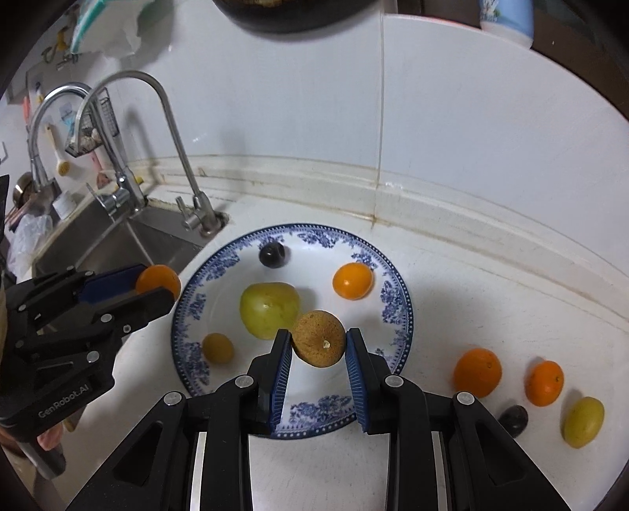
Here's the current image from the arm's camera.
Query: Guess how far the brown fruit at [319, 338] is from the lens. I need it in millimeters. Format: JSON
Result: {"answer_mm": 108}
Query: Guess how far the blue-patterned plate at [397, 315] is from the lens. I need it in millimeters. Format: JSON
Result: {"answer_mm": 196}
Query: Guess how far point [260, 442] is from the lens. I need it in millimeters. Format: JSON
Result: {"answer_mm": 143}
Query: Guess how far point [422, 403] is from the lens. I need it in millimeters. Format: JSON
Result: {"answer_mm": 62}
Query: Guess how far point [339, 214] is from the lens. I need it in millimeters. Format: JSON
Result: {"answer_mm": 312}
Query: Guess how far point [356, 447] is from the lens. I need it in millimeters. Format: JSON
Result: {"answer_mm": 138}
